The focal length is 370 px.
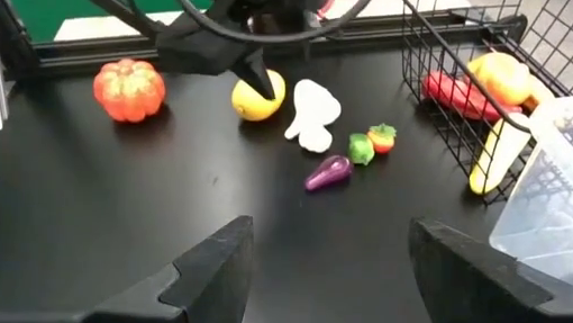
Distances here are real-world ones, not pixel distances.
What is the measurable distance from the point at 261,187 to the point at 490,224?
239mm

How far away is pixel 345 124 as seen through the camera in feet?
1.526

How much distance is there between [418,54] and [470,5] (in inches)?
7.15

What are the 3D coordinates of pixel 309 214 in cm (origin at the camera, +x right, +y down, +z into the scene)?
(2.4, 5.4, 37.0)

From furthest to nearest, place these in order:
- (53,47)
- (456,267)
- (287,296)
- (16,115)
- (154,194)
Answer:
(53,47)
(16,115)
(154,194)
(287,296)
(456,267)

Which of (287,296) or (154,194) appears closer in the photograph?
(287,296)

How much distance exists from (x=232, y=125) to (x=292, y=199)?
141 millimetres

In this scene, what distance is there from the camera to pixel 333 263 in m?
0.332

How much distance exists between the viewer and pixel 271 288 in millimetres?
317

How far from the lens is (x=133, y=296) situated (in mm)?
63

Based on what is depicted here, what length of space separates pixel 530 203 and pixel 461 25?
444 millimetres

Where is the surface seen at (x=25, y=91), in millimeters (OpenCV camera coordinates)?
(-366, -97, 534)

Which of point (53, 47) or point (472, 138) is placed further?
point (53, 47)

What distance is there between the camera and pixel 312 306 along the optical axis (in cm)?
30.5

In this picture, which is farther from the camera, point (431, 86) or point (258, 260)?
point (431, 86)

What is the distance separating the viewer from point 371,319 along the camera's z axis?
29.6 centimetres

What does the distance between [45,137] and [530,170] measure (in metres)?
0.521

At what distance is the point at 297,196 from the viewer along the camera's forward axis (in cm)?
38.7

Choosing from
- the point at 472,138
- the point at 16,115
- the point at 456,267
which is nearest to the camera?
the point at 456,267

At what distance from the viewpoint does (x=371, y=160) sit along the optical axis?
1.378ft

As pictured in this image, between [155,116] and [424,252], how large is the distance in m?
0.449

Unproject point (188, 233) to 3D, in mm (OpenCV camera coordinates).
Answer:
(-95, 70, 359)

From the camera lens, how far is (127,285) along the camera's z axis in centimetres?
32.4
